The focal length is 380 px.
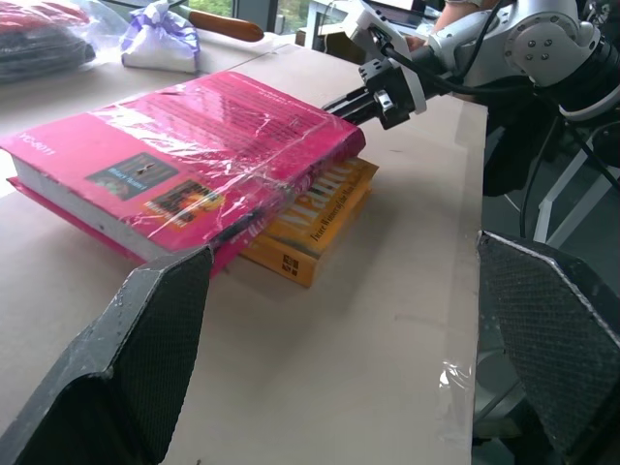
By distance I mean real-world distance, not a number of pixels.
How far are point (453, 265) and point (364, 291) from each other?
0.302 feet

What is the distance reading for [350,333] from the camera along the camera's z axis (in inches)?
9.63

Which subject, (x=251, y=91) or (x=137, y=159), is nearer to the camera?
(x=137, y=159)

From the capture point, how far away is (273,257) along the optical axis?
0.265 meters

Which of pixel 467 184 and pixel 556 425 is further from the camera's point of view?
pixel 467 184

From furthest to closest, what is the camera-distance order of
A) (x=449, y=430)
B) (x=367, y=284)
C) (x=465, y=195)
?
1. (x=465, y=195)
2. (x=367, y=284)
3. (x=449, y=430)

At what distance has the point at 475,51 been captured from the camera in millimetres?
318

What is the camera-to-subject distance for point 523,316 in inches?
3.17

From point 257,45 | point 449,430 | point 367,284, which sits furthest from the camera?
point 257,45

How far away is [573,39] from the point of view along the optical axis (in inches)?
11.72

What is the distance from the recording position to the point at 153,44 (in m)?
0.483

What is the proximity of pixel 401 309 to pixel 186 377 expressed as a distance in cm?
21.1

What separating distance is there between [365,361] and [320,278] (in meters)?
0.071

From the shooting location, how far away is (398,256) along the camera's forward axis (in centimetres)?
31.6

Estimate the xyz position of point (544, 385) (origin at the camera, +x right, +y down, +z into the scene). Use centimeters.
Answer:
(4.6, 2.9, 7.3)

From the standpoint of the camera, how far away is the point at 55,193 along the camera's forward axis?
22.1 centimetres

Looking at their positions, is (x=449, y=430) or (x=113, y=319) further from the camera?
(x=449, y=430)

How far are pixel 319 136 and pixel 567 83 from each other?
0.217m

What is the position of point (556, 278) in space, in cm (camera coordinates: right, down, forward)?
(4.6, 0.8, 7.1)

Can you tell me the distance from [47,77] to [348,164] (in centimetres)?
35.8

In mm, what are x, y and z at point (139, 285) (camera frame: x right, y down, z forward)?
(-33, 10, 72)

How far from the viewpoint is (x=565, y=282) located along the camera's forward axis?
6.9 cm

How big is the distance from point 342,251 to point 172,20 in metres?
0.410
